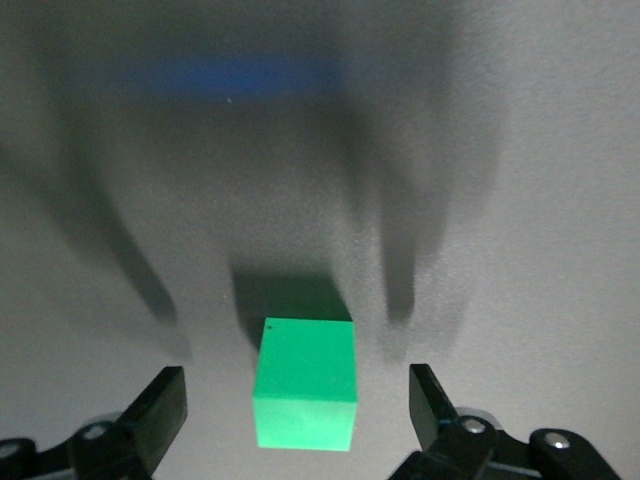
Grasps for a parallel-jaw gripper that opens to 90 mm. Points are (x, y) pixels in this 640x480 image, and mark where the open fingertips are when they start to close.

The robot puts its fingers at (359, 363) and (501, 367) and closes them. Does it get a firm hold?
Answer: No

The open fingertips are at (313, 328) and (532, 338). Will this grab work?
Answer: No

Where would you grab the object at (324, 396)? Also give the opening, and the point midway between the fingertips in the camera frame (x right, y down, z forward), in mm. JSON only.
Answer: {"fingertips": [[236, 361], [378, 365]], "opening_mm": 56, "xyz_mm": [-6, 47, 153]}

